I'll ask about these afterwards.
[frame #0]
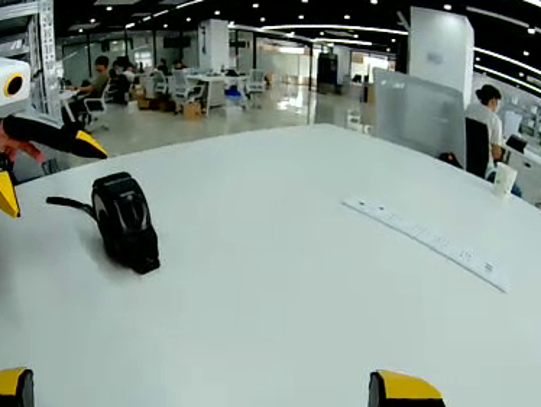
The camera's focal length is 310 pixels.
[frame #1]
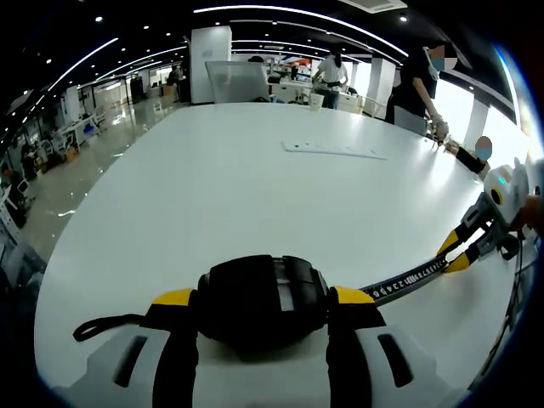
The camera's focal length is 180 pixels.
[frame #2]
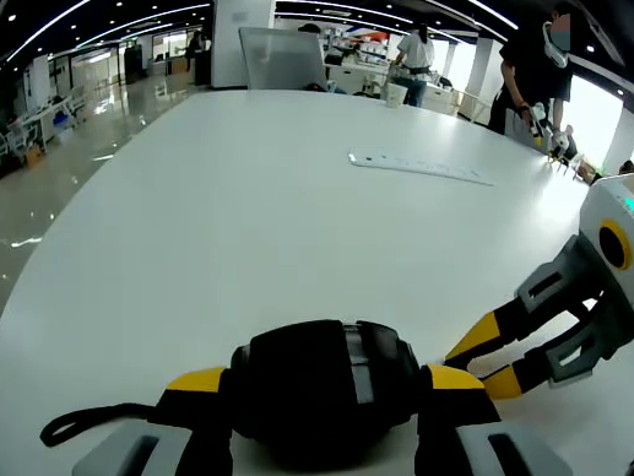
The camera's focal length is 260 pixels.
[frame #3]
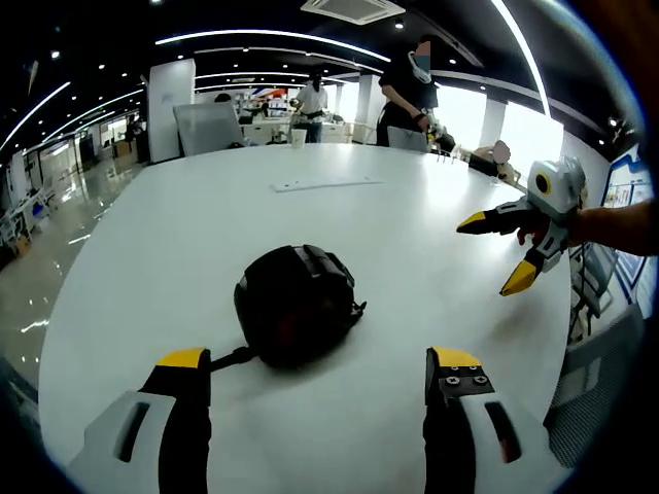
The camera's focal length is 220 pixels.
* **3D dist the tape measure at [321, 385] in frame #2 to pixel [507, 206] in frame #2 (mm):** 462
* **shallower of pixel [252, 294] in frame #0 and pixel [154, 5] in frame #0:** pixel [252, 294] in frame #0
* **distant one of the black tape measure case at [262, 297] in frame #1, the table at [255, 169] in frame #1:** table
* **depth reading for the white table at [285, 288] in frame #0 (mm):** 289
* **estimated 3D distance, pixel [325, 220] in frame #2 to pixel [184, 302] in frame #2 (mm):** 164
